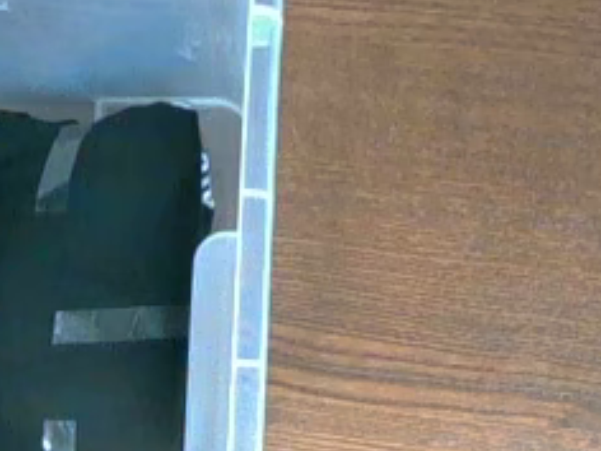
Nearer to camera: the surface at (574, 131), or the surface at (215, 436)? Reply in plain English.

Of the surface at (574, 131) and the surface at (215, 436), the lower depth value goes to the surface at (215, 436).

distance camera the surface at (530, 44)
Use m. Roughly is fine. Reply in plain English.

The surface at (530, 44) appears at a camera distance of 0.40 m.

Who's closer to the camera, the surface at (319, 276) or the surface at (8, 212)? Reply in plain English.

Between the surface at (319, 276) and the surface at (8, 212), the lens is nearest to the surface at (8, 212).

